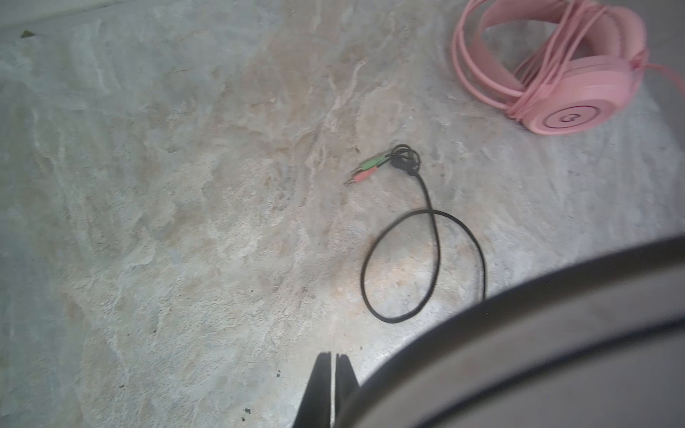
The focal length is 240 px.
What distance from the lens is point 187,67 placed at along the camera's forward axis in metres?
0.31

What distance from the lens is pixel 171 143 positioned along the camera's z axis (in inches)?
11.73

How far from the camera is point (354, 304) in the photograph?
0.30 m

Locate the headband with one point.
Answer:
(537, 352)

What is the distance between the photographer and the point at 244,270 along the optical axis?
0.29 metres

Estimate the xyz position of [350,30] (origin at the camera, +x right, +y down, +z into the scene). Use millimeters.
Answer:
(29, -271, 351)

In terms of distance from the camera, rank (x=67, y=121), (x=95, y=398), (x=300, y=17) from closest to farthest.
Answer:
(x=95, y=398) → (x=67, y=121) → (x=300, y=17)

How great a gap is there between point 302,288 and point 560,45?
0.43 meters

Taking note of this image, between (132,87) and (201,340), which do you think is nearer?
(201,340)

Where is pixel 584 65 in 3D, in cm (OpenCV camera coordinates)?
(29.1, -17.5, 27.5)

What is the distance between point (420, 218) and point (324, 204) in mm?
131

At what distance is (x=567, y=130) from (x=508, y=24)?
0.19 m

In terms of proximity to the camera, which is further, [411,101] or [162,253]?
[411,101]

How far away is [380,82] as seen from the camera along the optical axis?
1.131 ft

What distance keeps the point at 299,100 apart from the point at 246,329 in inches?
11.08

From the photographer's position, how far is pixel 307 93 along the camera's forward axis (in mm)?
329

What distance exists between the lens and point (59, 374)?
0.25 m

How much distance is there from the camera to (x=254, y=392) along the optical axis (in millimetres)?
270
